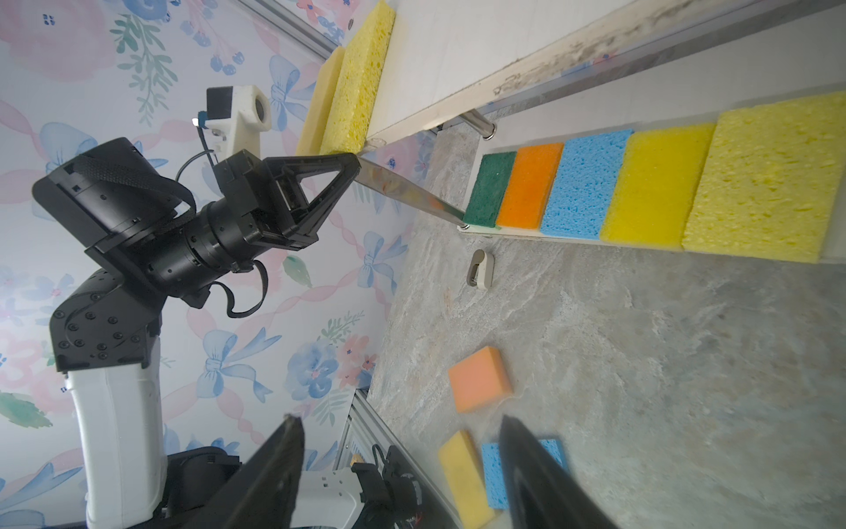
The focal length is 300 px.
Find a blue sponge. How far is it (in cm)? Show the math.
Position in the image: (591, 158)
Edges: (557, 172), (614, 190)
Span in the image = √((614 − 557)² + (190 − 172)²) = 60 px
True span ≈ 7.2 cm
Depth = focal length × true span ÷ span in the image = 300 × 7.2 ÷ 60 = 36.0 cm
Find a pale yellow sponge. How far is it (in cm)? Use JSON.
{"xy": [354, 100], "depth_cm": 25.8}
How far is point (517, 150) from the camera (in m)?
0.48
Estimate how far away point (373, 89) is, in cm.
25.5
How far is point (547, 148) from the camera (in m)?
0.41
